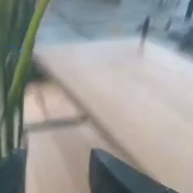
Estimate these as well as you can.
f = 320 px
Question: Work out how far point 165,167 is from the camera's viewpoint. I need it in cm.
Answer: About 23.9 cm.

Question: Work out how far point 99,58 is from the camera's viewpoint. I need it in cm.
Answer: About 43.8 cm.

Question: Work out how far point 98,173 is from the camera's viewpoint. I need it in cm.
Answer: About 9.4 cm.

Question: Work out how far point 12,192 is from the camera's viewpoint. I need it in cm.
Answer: About 7.2 cm.

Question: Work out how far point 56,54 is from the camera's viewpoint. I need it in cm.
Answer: About 43.5 cm.

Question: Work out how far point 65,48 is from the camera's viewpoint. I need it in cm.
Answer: About 46.0 cm.

